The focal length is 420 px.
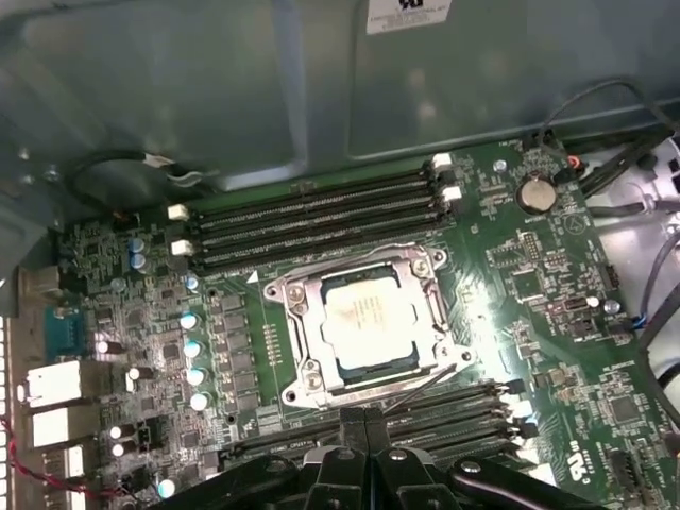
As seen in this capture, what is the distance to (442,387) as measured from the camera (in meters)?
0.218

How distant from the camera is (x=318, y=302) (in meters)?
0.222

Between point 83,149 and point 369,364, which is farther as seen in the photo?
point 369,364

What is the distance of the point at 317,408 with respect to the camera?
214 mm

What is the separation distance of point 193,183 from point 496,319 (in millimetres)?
180

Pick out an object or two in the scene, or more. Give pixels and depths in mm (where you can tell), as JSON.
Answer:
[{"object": "cpu", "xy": [369, 322], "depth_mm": 219}, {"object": "metal-framed socket", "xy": [303, 376], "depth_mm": 216}, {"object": "thin wire lever", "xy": [425, 386]}, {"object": "green motherboard", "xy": [531, 288], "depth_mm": 234}]

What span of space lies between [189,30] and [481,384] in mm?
203

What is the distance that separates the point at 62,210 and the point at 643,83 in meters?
0.311

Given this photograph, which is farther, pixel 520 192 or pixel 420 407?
pixel 520 192

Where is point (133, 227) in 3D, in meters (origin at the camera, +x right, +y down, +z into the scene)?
(-0.116, -0.018, 0.238)

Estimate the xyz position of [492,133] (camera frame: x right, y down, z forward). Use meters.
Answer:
(0.091, -0.075, 0.248)

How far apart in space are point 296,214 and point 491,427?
0.151 m

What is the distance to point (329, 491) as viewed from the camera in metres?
0.089

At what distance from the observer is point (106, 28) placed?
129mm

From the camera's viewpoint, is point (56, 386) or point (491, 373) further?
point (491, 373)

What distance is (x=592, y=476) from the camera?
210 millimetres

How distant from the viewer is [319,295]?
22.2cm

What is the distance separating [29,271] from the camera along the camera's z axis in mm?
204
